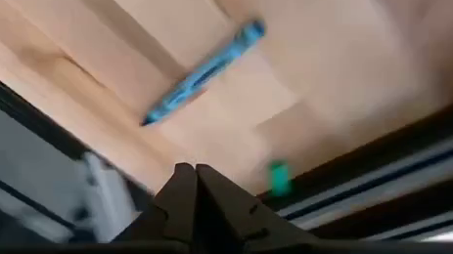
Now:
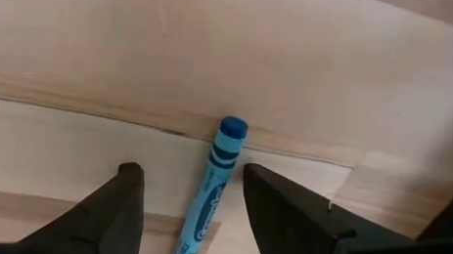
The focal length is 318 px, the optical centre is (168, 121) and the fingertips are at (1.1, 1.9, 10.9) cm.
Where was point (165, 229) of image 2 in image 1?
[170, 73]
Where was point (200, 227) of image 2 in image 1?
[199, 81]
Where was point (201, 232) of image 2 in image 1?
[198, 84]
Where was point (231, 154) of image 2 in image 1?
[249, 40]
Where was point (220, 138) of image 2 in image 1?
[249, 27]
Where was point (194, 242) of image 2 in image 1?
[188, 90]
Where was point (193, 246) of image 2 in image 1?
[186, 92]
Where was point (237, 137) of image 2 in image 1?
[259, 32]
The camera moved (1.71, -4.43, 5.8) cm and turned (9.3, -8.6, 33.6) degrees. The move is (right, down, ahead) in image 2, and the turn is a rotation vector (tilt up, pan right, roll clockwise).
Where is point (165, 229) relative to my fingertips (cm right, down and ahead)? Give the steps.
In image 1: (170, 73)
Lens distortion: small
Without the rotation = (170, 73) rotated by (-9.3, 8.6, -33.6) degrees = (203, 115)
Parallax in y = 115 - 229 = -114 px
Pixels from centre = 115 - 121 = -6 px
Depth = (focal length * move down - pixels from centre * move ahead) / parallax = (318 * (-4.43) - (-6) * 5.8) / (-114) = (-1408.74 - (-34.8)) / (-114) = -1373.94 / (-114) = 12.1 cm
Right of the camera = (x - centre x) * depth / focal length = (165 - 168) * 12.1 / 318 = -0.1 cm
Down from the camera = (y - centre y) * depth / focal length = (229 - 121) * 12.1 / 318 = 4.1 cm
From the fingertips = (right, down, depth) - fingertips = (-0.1, 4.1, 12.1) - (1.1, 1.9, 10.9) = (-1.2, 2.2, 1.2) cm
Between the fingers? no
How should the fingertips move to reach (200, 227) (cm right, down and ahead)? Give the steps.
In image 1: (199, 81)
Lens distortion: small
Without the rotation = (199, 81) rotated by (-9.3, 8.6, -33.6) degrees = (232, 105)
Parallax in y = 105 - 227 = -122 px
Pixels from centre = 105 - 121 = -16 px
Depth = (focal length * move down - pixels from centre * move ahead) / parallax = (318 * (-4.43) - (-16) * 5.8) / (-122) = (-1408.74 - (-92.8)) / (-122) = -1315.94 / (-122) = 10.8 cm
Right of the camera = (x - centre x) * depth / focal length = (200 - 168) * 10.8 / 318 = 1.1 cm
Down from the camera = (y - centre y) * depth / focal length = (227 - 121) * 10.8 / 318 = 3.6 cm
From the fingertips = (right, down, depth) - fingertips = (1.1, 3.6, 10.8) - (1.1, 1.9, 10.9) = (0.0, 1.7, -0.1) cm
Between the fingers? maybe
